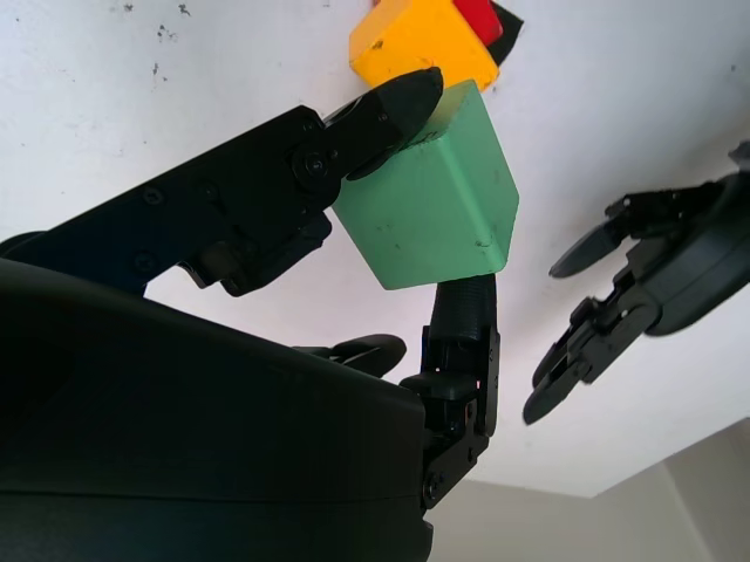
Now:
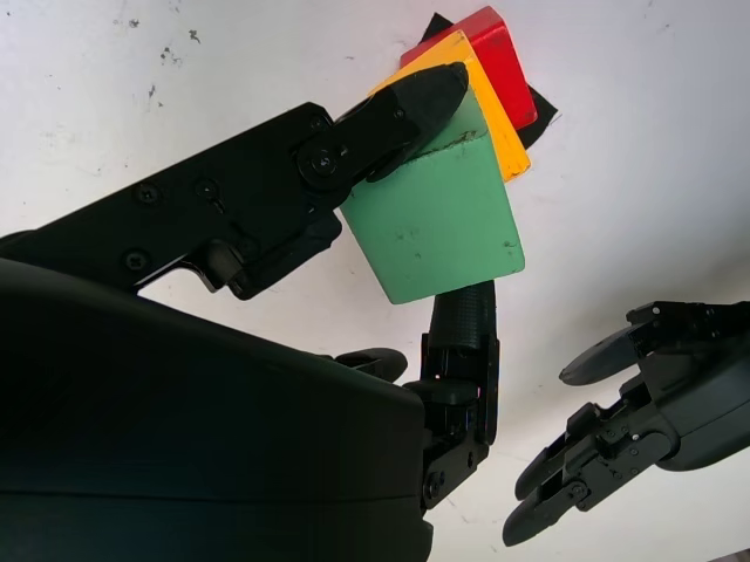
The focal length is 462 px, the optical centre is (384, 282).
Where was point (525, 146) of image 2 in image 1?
[497, 63]
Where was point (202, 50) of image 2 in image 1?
[193, 23]
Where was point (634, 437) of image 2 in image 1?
[623, 313]
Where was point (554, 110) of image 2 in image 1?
[520, 22]
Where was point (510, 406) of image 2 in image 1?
[521, 311]
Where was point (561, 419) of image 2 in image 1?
[565, 317]
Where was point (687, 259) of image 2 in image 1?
[663, 146]
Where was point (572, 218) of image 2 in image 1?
[551, 124]
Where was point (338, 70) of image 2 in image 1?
[317, 21]
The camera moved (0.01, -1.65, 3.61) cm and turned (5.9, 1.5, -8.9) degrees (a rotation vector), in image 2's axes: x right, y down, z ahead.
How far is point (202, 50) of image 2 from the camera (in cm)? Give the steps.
Same point in image 1: (193, 23)
Lens distortion: small
Corrected for the turn = (193, 23) rotated by (-5.9, -1.5, 8.9) degrees = (226, 54)
Disparity in x = 226 − 202 = 24 px
Pixels from centre = 226 − 384 = -158 px
Depth = (focal length × move right − pixels from centre × move ahead) / disparity = (462 × 0.01 − (-158) × 3.61) / 24 = (4.62 − (-570.38)) / 24 = 575 / 24 = 24.0 cm
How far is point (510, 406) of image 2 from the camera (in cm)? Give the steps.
Same point in image 1: (521, 311)
Lens distortion: small
Corrected for the turn = (521, 311) rotated by (-5.9, -1.5, 8.9) degrees = (500, 379)
Disparity in y = 379 − 406 = -27 px
Pixels from centre = 379 − 282 = 97 px
Depth = (focal length × move down − pixels from centre × move ahead) / disparity = (462 × (-1.65) − 97 × 3.61) / (-27) = (-762.3 − 350.17) / (-27) = -1112.47 / (-27) = 41.2 cm
